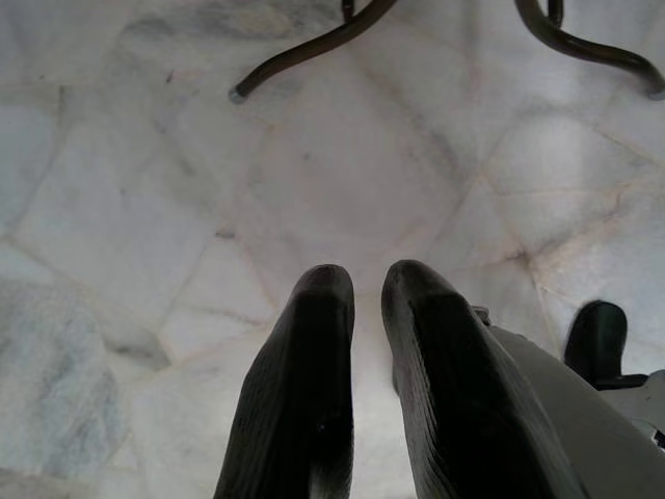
Query: If I drew a straight line from the surface at x=3, y=46 to the surface at x=154, y=148, how long would it be in inches?
Result: 17.5 inches
Query: Say the depth of the surface at x=445, y=108. [inches]
Result: 26.0 inches
Query: Which is closer to the camera if you compare the surface at x=3, y=46 and the surface at x=409, y=218?
Result: The surface at x=409, y=218
Query: the camera and the surface at x=537, y=259 more than 14 inches apart?
Result: Yes
Query: How much distance separates the camera from the surface at x=180, y=436 in inches?
Result: 27.2 inches
Query: Let me know the depth of the surface at x=154, y=148. [inches]
Result: 28.9 inches
Query: What depth would a depth sensor at the camera report for the surface at x=232, y=19 in inches?
Result: 28.3 inches
